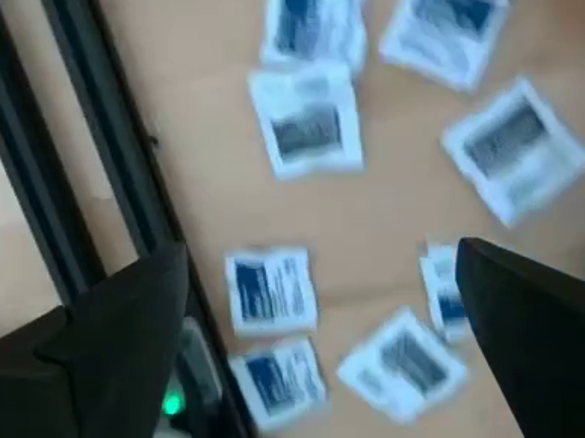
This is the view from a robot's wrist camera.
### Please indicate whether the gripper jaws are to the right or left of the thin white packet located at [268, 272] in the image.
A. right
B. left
A. right

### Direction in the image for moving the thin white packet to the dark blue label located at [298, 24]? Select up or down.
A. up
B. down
A. up

